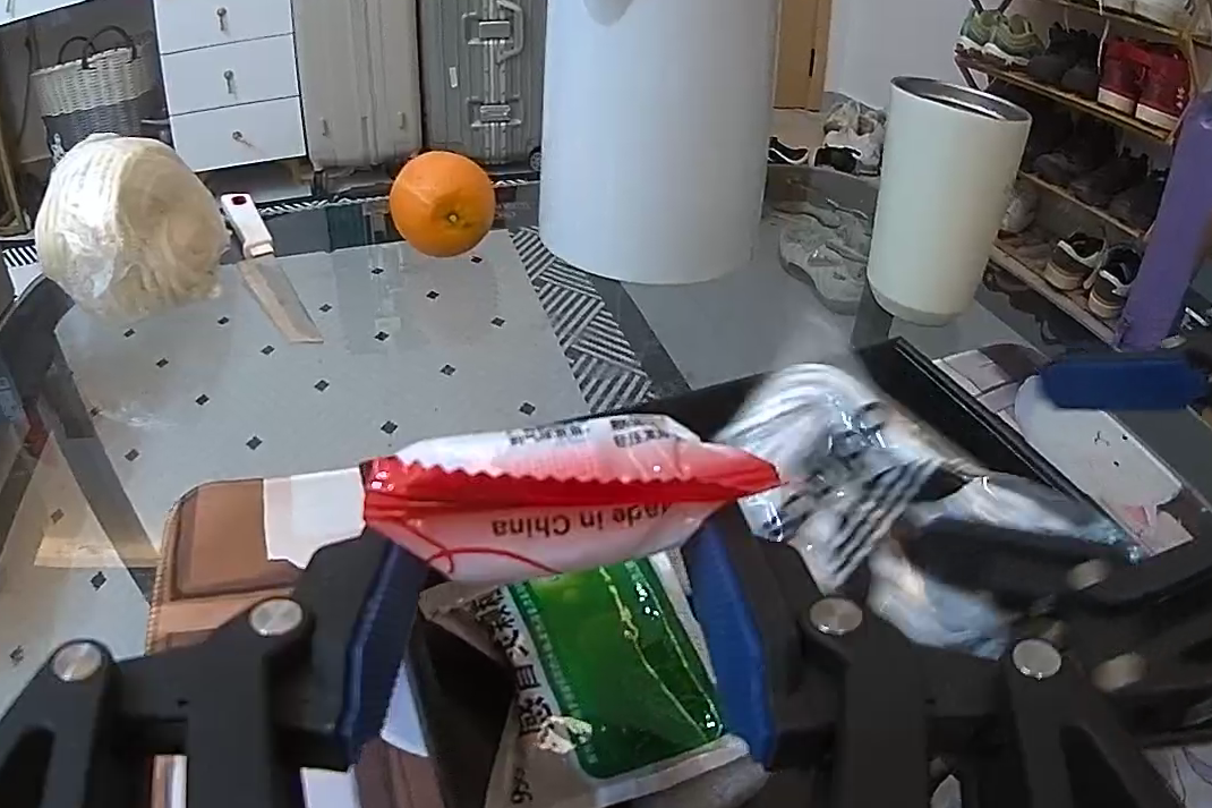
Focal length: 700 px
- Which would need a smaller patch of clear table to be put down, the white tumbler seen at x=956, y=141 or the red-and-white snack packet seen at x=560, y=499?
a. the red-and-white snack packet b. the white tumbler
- a
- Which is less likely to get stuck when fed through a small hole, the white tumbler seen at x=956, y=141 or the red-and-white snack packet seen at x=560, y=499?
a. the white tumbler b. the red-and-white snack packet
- b
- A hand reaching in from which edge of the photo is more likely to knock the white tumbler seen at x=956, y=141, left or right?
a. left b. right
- b
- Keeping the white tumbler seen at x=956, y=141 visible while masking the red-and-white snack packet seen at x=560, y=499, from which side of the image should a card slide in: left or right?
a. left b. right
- a
